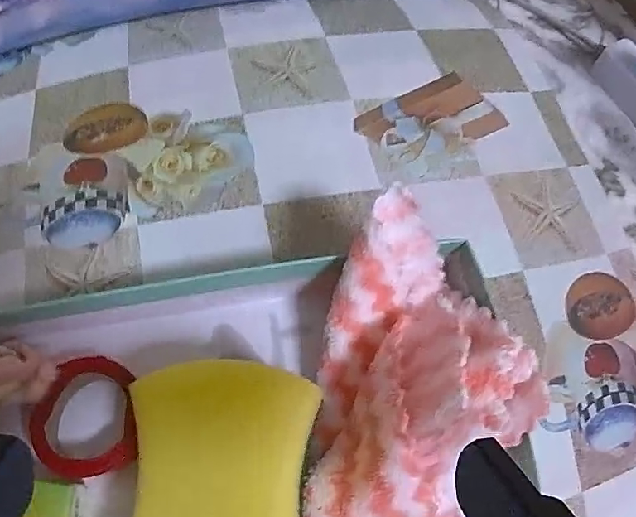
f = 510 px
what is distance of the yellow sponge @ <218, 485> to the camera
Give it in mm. 175 millimetres
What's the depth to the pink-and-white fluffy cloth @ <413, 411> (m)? 0.176 metres
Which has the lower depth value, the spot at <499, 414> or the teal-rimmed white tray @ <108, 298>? the spot at <499, 414>
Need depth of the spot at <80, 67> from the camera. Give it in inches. 11.9 inches
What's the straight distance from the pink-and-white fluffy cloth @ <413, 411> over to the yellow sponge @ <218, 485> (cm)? 7.8 centimetres
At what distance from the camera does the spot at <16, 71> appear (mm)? 300 millimetres
